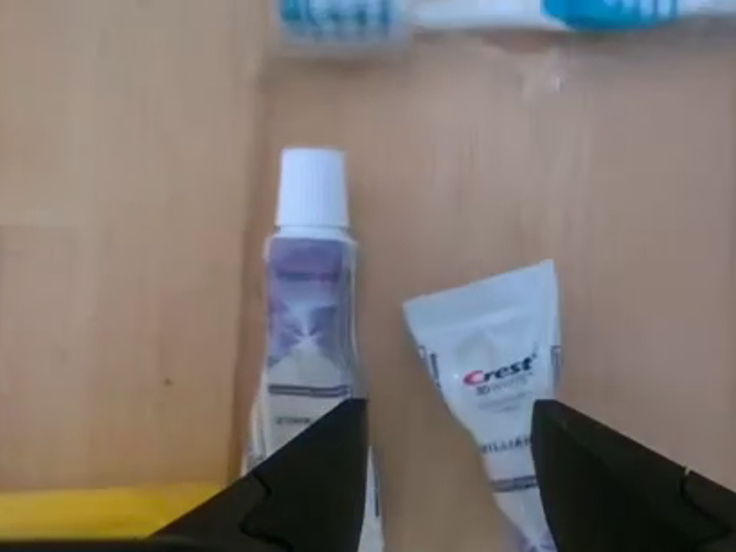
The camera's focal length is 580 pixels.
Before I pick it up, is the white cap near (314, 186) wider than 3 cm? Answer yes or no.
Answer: No.
